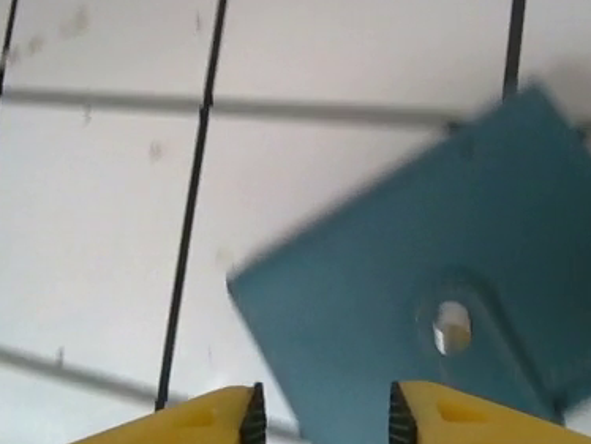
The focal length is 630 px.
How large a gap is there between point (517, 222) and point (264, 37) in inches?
4.16

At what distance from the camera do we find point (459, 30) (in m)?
0.183

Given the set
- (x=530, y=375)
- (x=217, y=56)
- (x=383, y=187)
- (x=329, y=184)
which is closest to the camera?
(x=530, y=375)

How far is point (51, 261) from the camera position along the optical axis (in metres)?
0.237

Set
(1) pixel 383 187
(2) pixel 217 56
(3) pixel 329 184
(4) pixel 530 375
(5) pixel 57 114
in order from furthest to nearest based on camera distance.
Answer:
(5) pixel 57 114 → (2) pixel 217 56 → (3) pixel 329 184 → (1) pixel 383 187 → (4) pixel 530 375

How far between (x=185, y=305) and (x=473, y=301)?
0.099 m

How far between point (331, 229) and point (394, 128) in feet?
0.123

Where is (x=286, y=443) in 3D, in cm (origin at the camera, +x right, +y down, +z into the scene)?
(-0.2, 6.7, 19.3)

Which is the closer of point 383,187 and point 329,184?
point 383,187

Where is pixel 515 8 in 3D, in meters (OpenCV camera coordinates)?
(0.064, -0.062, 0.176)

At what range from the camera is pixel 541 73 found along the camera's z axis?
6.80 inches

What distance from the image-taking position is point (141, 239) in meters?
0.221

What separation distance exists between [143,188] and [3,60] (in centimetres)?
9.1

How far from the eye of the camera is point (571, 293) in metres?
0.149

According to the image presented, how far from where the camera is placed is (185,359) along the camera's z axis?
210 millimetres

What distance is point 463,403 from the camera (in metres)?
0.081

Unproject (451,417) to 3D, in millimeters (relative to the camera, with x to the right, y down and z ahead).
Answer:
(20, 24, 79)

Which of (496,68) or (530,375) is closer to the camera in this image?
(530,375)

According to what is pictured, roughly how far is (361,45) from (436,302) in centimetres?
8.5

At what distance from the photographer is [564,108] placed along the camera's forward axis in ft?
0.556

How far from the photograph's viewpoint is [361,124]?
19.3 cm

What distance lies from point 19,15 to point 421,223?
0.628 feet
